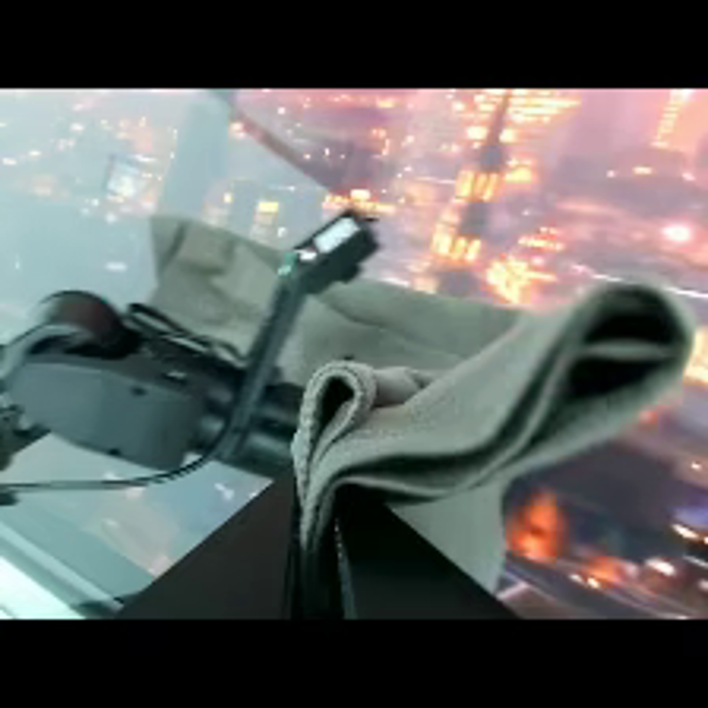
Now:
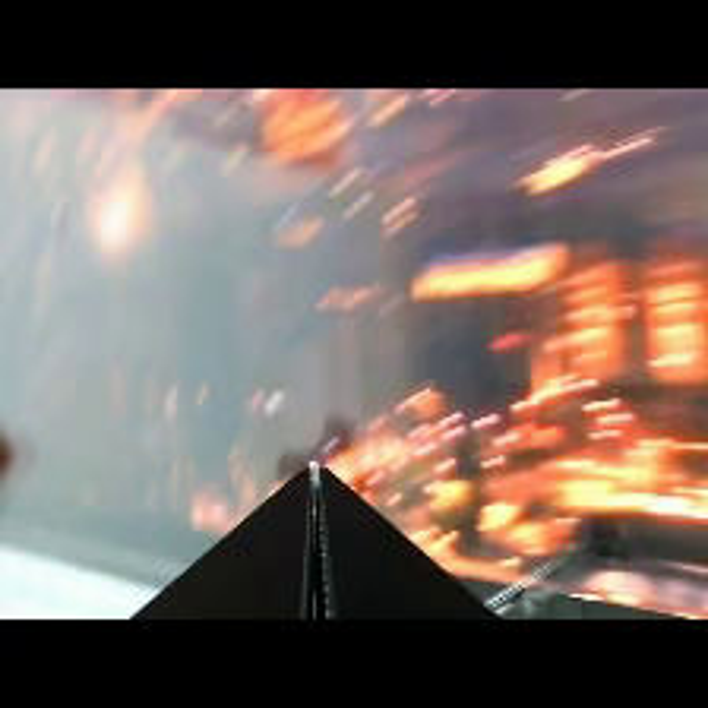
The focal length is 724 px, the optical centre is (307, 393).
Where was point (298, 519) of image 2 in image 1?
on the gripper
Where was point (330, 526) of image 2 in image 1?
on the gripper
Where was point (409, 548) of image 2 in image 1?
on the gripper
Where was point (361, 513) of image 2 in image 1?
on the gripper
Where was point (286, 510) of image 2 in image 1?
on the gripper
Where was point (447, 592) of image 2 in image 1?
on the gripper
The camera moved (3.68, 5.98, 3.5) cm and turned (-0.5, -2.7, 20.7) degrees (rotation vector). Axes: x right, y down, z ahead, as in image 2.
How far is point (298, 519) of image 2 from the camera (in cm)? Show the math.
Same point in image 1: it moves with the camera, so can't triangulate
Depth by eye ≈ 16.0 cm
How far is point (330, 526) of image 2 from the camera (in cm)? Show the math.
Same point in image 1: it moves with the camera, so can't triangulate
Depth by eye ≈ 16.0 cm
